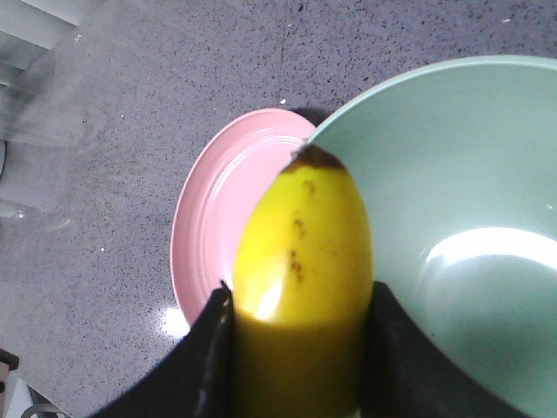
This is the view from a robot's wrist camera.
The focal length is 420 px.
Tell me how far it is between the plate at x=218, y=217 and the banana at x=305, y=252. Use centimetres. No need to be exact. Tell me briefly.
Looks like 32 centimetres.
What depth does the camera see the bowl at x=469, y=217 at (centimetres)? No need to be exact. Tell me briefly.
Depth: 23 centimetres.
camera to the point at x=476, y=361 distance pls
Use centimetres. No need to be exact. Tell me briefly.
It's about 22 centimetres away.
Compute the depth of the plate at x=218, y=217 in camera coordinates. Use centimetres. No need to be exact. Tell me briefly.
About 41 centimetres from the camera.
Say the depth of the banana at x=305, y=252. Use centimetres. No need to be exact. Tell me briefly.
Roughly 9 centimetres.
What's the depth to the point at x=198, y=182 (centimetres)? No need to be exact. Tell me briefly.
The camera is 41 centimetres from the point at x=198, y=182.
